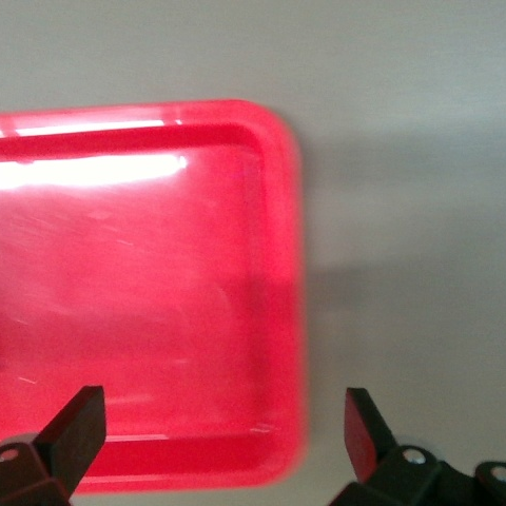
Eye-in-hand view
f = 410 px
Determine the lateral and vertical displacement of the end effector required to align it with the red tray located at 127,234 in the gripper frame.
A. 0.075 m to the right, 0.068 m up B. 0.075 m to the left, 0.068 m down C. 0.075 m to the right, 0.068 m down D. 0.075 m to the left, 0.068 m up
D
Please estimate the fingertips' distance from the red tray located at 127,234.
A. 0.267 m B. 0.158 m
B
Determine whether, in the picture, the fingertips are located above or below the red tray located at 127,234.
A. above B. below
B
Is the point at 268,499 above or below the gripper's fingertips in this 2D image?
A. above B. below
B
